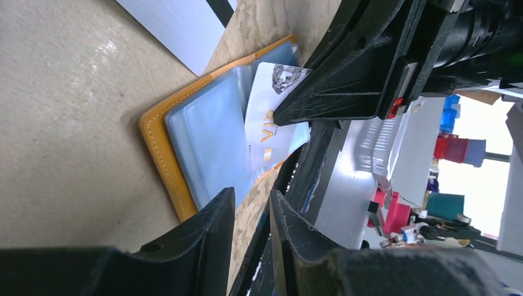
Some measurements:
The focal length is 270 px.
Is the gripper lined up with the thin silvery-white card at (278, 78) to within 0.017 m?
No
Determine the axial distance between the fingertips and the thin silvery-white card at (278, 78). I need it in meters. Number only.
0.08
The distance from the gripper fingertips to the card holder at (153, 126) is what (meters)? Number only.
0.06
